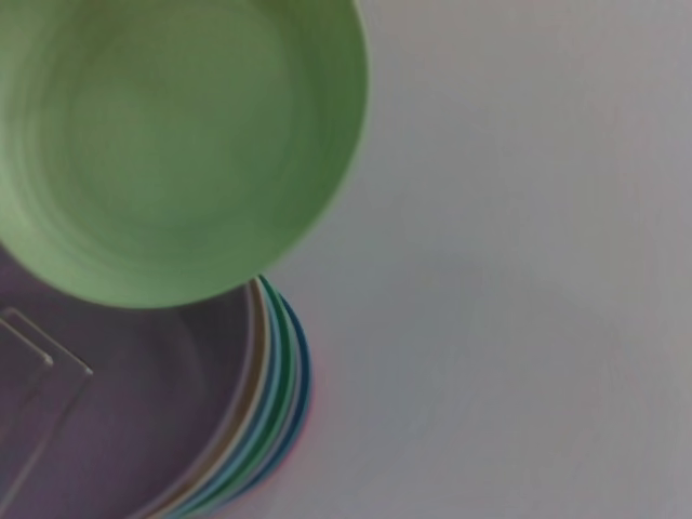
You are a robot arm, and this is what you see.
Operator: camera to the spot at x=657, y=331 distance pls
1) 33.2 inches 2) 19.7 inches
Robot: 2)
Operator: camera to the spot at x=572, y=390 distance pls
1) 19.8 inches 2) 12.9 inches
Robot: 1)
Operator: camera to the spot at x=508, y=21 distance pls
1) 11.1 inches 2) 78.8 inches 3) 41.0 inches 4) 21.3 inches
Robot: 4)
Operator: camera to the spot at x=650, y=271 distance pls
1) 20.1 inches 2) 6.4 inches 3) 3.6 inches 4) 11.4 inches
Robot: 1)
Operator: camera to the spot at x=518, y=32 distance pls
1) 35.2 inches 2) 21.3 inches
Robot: 2)
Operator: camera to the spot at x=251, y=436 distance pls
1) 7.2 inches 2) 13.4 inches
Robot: 2)
